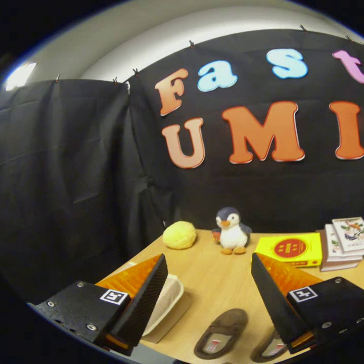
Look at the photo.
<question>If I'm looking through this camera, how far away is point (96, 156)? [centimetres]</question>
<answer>About 103 centimetres.</answer>
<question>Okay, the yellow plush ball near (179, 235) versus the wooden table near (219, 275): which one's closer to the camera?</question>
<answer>The wooden table.</answer>
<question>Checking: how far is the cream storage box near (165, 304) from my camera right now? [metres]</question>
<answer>About 0.29 metres.</answer>
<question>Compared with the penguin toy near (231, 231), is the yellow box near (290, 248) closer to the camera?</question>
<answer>Yes.</answer>
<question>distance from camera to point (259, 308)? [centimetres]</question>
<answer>About 30 centimetres.</answer>
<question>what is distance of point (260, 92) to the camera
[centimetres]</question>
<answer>About 63 centimetres.</answer>
